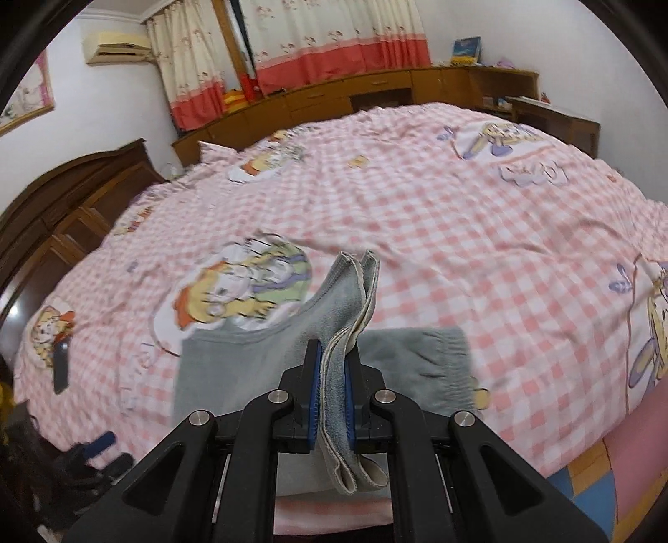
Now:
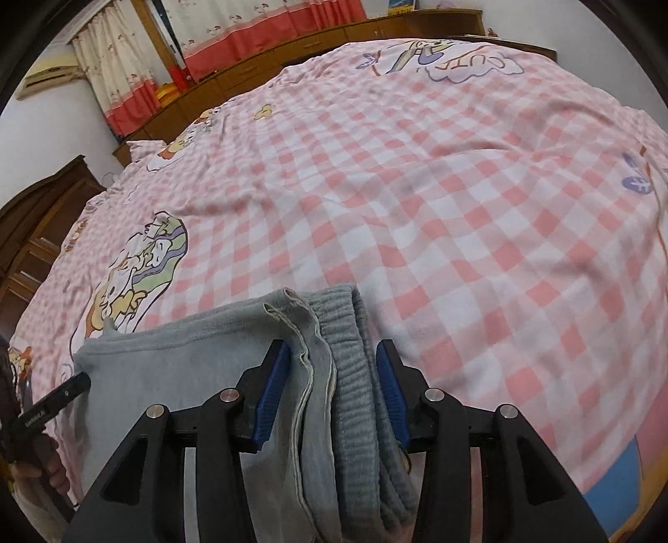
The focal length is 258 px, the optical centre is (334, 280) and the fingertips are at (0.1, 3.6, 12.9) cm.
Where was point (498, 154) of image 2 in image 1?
[538, 257]
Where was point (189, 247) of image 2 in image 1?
[314, 275]
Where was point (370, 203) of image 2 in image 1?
[460, 279]
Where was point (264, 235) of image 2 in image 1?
[390, 284]
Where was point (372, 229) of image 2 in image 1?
[466, 298]
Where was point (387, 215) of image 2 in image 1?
[471, 289]
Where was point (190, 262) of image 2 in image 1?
[317, 288]
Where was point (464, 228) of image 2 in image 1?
[510, 304]
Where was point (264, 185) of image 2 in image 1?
[388, 247]
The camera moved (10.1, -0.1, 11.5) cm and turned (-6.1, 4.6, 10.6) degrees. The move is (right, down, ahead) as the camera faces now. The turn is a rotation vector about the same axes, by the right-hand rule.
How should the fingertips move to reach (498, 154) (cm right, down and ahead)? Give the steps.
Same point in image 1: (538, 257)
Lens distortion: too large to triangulate
Estimated depth ≈ 17.0 cm
Right of the camera ≈ 14.2 cm
Down from the camera ≈ -10.9 cm
Offset = (right, down, depth) - fingertips = (14.2, -10.9, 17.0) - (0.1, 3.6, 12.9) = (14.1, -14.5, 4.1) cm
Is that point where the fingertips would close? no
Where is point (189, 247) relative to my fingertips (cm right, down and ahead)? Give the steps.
Same point in image 1: (314, 275)
Lens distortion: too large to triangulate
Estimated depth ≈ 25.8 cm
Right of the camera ≈ -16.5 cm
Down from the camera ≈ -3.8 cm
Offset = (right, down, depth) - fingertips = (-16.5, -3.8, 25.8) - (0.1, 3.6, 12.9) = (-16.6, -7.4, 12.9) cm
Is that point where the fingertips would close? no
